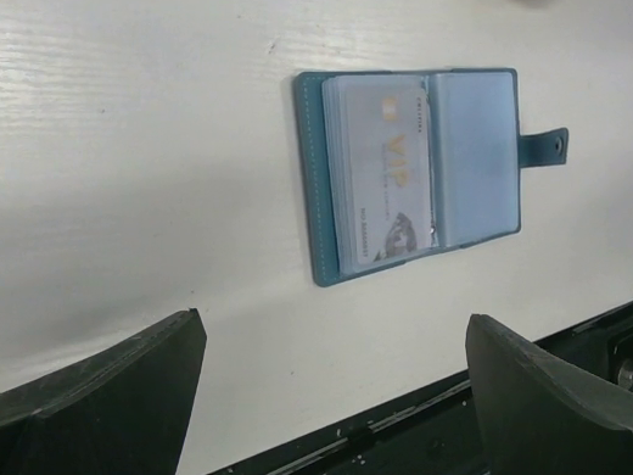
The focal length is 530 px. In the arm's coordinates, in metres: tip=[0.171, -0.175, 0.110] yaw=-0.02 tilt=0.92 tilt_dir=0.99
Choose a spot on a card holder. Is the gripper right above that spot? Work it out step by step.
Card holder: at (480, 147)
Going straight down, the gripper lands at: (206, 270)
Offset right in the image ≈ 0.162 m
Offset up in the image ≈ 0.060 m
Image right, in the arm's axes = (cos(yaw), sin(yaw)) = (cos(-0.02), sin(-0.02)) = (1.000, -0.020)
Image up, in the arm's axes = (-sin(yaw), cos(yaw)) = (0.020, 1.000)
Move = offset right × image right + offset up × image up = 0.162 × (1.000, -0.020) + 0.060 × (0.020, 1.000) = (0.163, 0.057) m
New position = tip + move = (0.171, -0.175) + (0.163, 0.057) = (0.334, -0.118) m
Distance to move = √(0.163² + 0.057²) = 0.173 m
Lined up (within 0.02 m)? 0.173 ≥ 0.02, so no
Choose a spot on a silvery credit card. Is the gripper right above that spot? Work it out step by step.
Silvery credit card: at (386, 111)
Going straight down, the gripper lands at: (206, 270)
Offset right in the image ≈ 0.091 m
Offset up in the image ≈ 0.075 m
Image right, in the arm's axes = (cos(yaw), sin(yaw)) = (cos(-0.02), sin(-0.02)) = (1.000, -0.020)
Image up, in the arm's axes = (-sin(yaw), cos(yaw)) = (0.020, 1.000)
Move = offset right × image right + offset up × image up = 0.091 × (1.000, -0.020) + 0.075 × (0.020, 1.000) = (0.092, 0.073) m
New position = tip + move = (0.171, -0.175) + (0.092, 0.073) = (0.263, -0.102) m
Distance to move = √(0.092² + 0.073²) = 0.117 m
Lined up (within 0.02 m)? 0.117 ≥ 0.02, so no
